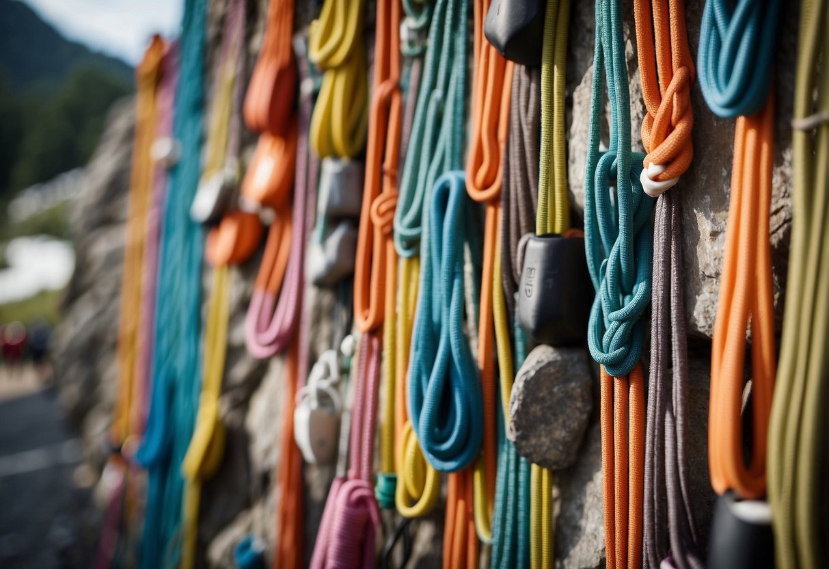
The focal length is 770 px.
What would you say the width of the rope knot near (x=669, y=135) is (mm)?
42 mm
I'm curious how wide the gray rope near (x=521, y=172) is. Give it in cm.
3.3 cm
